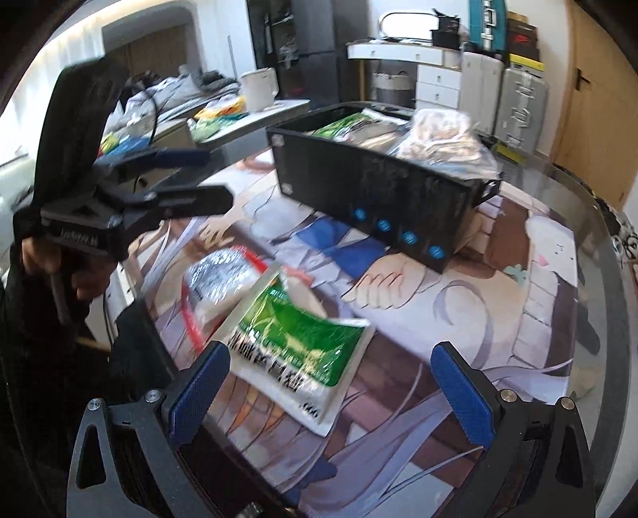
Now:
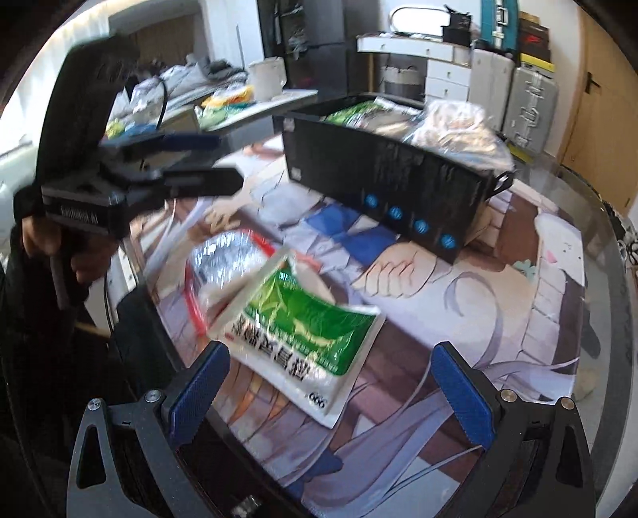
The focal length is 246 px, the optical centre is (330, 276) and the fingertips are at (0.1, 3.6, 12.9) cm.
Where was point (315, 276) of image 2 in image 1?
[306, 291]
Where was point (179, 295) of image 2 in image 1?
[176, 311]
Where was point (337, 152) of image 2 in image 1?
[325, 167]
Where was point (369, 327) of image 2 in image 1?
[359, 339]
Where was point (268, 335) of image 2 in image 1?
[262, 349]
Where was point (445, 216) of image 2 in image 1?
[432, 228]
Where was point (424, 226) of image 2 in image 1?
[412, 237]
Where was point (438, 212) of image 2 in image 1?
[425, 224]
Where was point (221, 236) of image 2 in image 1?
[215, 253]
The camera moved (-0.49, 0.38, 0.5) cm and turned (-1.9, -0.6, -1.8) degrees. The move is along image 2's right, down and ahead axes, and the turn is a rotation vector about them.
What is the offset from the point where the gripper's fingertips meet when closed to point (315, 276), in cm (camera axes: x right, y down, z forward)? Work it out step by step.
In image 1: (306, 291)
Lens distortion: small
Without the rotation = (306, 291) rotated by (1.9, 0.6, 1.8) degrees = (308, 282)
Parallax in x = 308 - 315 = -7 px, too small to triangulate
Depth by eye: about 16.9 cm
Right of the camera = (x - centre x) * depth / focal length = (315 - 330) * 16.9 / 246 = -1.0 cm
Down from the camera = (y - centre y) * depth / focal length = (276 - 276) * 16.9 / 246 = 0.0 cm
From the fingertips = (right, down, depth) - fingertips = (-1.0, 0.0, 16.9) - (0.1, 3.6, 12.9) = (-1.1, -3.6, 4.0) cm
Would the fingertips close on that exact spot? no
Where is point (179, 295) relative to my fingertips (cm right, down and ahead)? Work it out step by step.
In image 1: (176, 311)
Lens distortion: too large to triangulate
Depth by eye: about 16.3 cm
Right of the camera: about -11.6 cm
Down from the camera: about 1.5 cm
From the fingertips = (right, down, depth) - fingertips = (-11.6, 1.5, 16.3) - (0.1, 3.6, 12.9) = (-11.7, -2.1, 3.4) cm
Would the fingertips close on that exact spot? no
